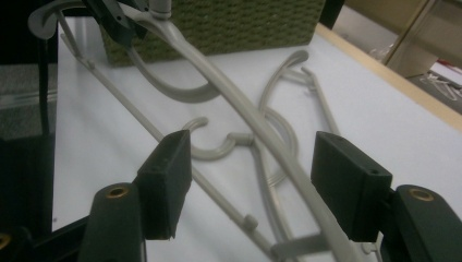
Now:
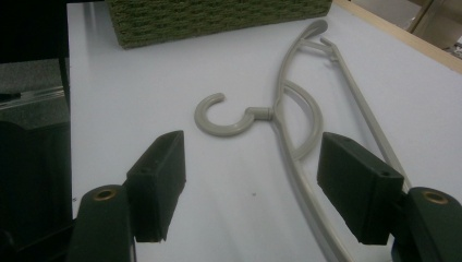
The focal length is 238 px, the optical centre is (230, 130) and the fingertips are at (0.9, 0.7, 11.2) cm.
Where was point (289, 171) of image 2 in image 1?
[265, 197]
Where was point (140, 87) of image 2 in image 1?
[126, 107]
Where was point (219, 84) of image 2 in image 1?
[203, 109]
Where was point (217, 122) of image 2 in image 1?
[199, 146]
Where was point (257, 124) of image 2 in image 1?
[238, 150]
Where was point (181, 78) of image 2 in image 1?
[167, 99]
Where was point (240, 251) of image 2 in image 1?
out of view
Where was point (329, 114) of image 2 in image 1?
[304, 140]
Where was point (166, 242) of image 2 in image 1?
out of view
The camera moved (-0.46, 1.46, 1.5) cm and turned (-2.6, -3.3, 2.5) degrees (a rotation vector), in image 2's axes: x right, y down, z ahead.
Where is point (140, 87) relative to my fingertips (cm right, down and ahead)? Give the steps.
Same point in image 1: (126, 107)
Lens distortion: small
Corrected for the turn = (126, 107) rotated by (2.6, 3.3, -2.5) degrees = (140, 101)
Disparity in y = 101 - 87 = 14 px
Pixels from centre = 101 - 130 = -29 px
Depth = (focal length * move down - pixels from centre * move ahead) / disparity = (238 * 1.46 - (-29) * 1.5) / 14 = (347.48 - (-43.5)) / 14 = 390.98 / 14 = 27.9 cm
Right of the camera ≈ -10.7 cm
Down from the camera ≈ -5.1 cm
From the fingertips = (right, down, depth) - fingertips = (-10.7, -5.1, 27.9) - (0.9, 0.7, 11.2) = (-11.6, -5.8, 16.7) cm
Between the fingers? no
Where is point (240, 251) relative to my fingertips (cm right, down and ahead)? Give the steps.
Same point in image 1: out of view, so can't triangulate
Depth by eye ≈ 17.2 cm
Right of the camera = (x - centre x) * depth / focal length = (240 - 230) * 17.2 / 238 = 0.7 cm
Down from the camera = (y - centre y) * depth / focal length = (251 - 130) * 17.2 / 238 = 8.7 cm
From the fingertips = (right, down, depth) - fingertips = (0.7, 8.7, 17.2) - (0.9, 0.7, 11.2) = (-0.2, 8.0, 6.0) cm
Between the fingers? no
